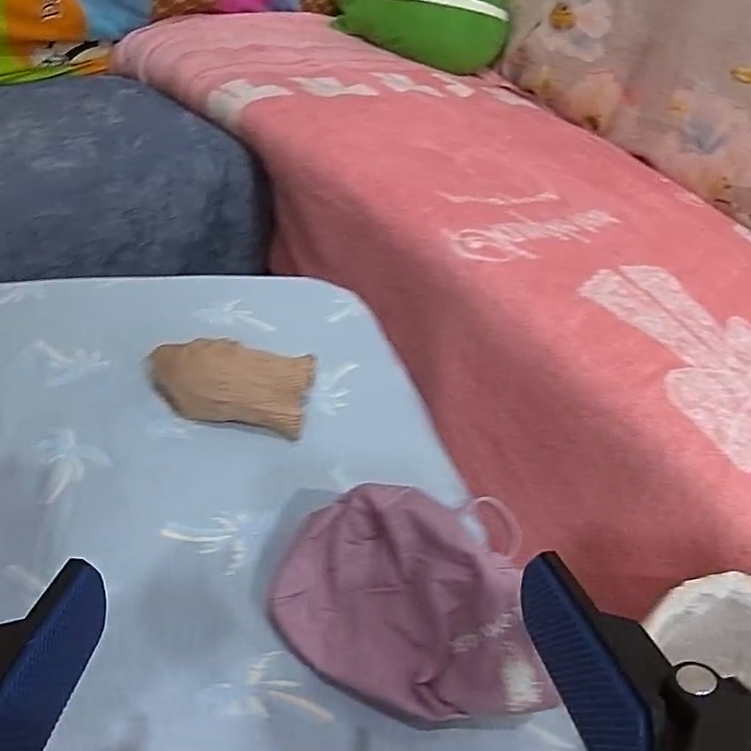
If a horizontal line sweeps up the photo from its bottom edge, which would it touch first, the mauve face mask located at (388, 597) or the small tan sock located at (213, 381)? the mauve face mask
After releasing the mauve face mask located at (388, 597), which way in the camera image should the wrist move to get to the small tan sock located at (213, 381), left or right? left
If the small tan sock located at (213, 381) were pushed to the right in the image, would it end up nearer the photo's centre? yes
A curtain is raised over the photo from its bottom edge. Which of the mauve face mask located at (388, 597) or the small tan sock located at (213, 381) gets covered first? the mauve face mask
